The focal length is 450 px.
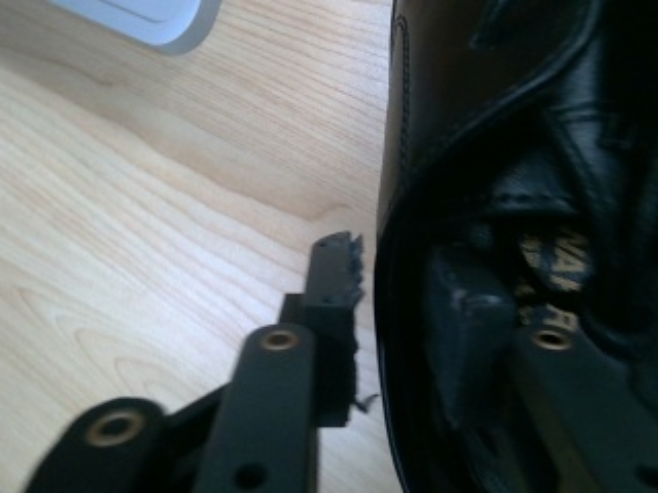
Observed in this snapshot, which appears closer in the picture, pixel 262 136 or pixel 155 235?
pixel 262 136

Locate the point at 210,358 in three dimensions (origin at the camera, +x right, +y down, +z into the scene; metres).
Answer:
(-0.056, 0.053, 0.215)

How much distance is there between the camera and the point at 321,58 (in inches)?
7.21

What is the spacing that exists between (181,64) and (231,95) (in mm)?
31

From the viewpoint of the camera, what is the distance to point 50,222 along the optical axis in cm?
24.8

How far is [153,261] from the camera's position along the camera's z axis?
223 millimetres

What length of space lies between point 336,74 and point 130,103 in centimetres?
10.7

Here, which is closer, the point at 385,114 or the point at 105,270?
the point at 385,114

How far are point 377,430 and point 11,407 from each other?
22.6cm

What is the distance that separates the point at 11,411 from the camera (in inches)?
10.75

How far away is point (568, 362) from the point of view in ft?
0.210

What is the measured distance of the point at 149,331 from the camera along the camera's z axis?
0.749ft

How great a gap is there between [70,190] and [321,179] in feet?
0.466

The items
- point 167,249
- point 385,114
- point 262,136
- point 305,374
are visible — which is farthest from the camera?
point 167,249

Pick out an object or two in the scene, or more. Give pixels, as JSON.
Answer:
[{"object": "shoe", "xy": [585, 155]}]

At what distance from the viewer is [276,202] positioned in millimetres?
196

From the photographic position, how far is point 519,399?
0.216ft

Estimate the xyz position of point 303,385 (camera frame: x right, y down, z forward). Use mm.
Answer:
(-4, 20, 63)
